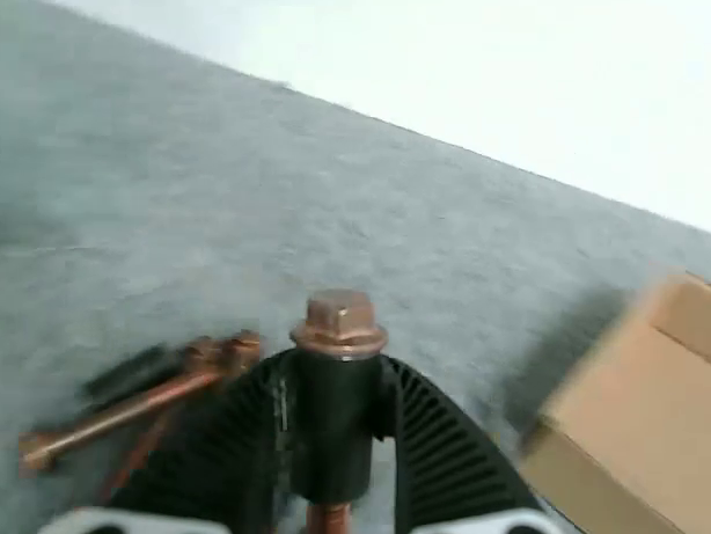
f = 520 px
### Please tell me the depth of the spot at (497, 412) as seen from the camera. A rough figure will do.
9 inches.

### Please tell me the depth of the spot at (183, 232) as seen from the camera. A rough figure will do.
12 inches.

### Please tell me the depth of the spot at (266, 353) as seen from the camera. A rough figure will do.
10 inches.

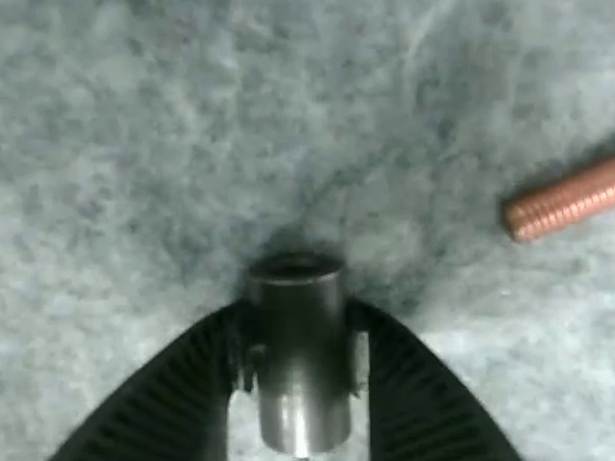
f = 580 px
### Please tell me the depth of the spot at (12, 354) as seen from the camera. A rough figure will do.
5 inches.

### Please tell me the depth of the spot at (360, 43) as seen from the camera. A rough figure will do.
4 inches.

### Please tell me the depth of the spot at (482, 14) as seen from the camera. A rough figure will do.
4 inches.

